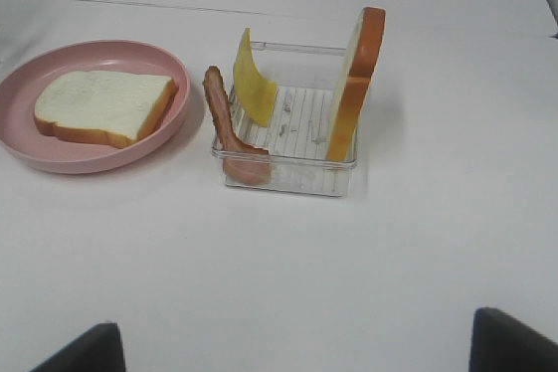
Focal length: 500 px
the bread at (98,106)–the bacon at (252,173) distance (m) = 0.18
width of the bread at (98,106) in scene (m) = 0.13
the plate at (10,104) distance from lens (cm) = 53
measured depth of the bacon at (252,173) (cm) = 46
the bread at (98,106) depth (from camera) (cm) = 51
